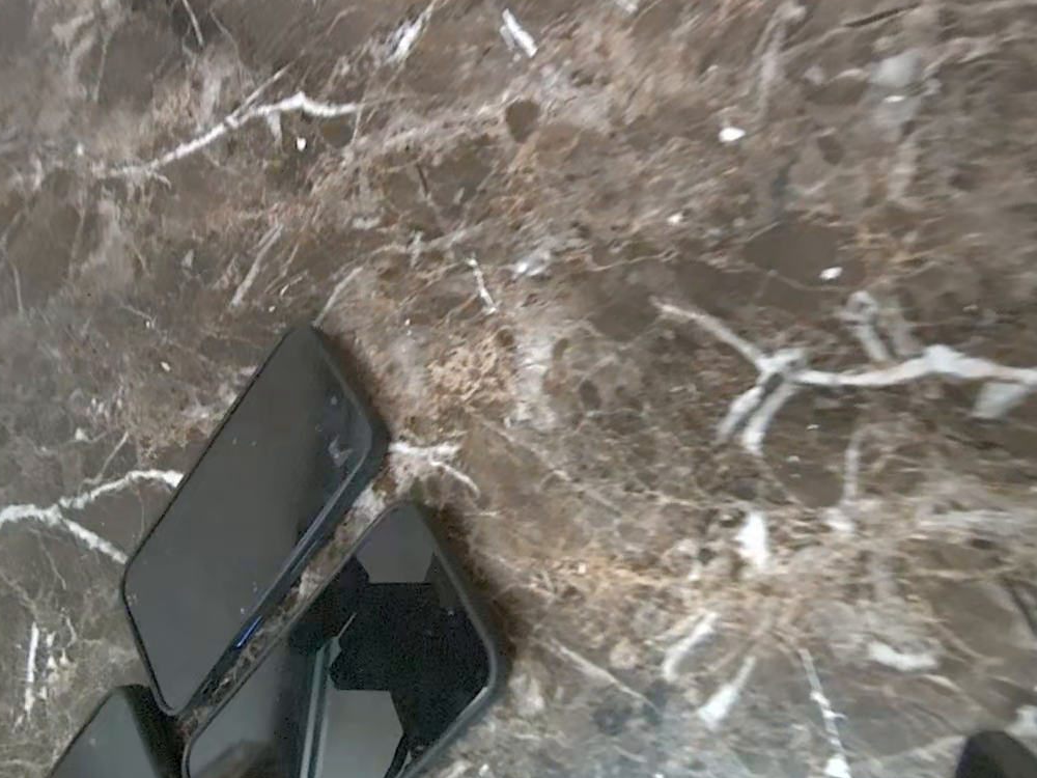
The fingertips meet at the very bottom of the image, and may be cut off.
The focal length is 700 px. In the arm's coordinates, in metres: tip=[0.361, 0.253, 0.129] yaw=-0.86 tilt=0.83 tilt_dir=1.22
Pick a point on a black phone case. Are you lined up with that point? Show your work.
Black phone case: pixel (321, 530)
Where the gripper would land if it went straight down: (806, 660)
Offset right in the picture: about -0.175 m
Offset up in the picture: about 0.036 m
Picture right, in the arm's axes = (cos(yaw), sin(yaw)) = (cos(-0.86), sin(-0.86)) = (0.652, -0.758)
Picture up, in the arm's axes = (-sin(yaw), cos(yaw)) = (0.758, 0.652)
Move = offset right * picture right + offset up * picture up = -0.175 * (0.652, -0.758) + 0.036 * (0.758, 0.652) = (-0.087, 0.156) m
Target = tip + move = (0.361, 0.253) + (-0.087, 0.156) = (0.274, 0.409) m
Length of the move = sqrt((-0.087)^2 + 0.156^2) = 0.179 m
Lined up (within 0.02 m)? 0.179 >= 0.02, so no
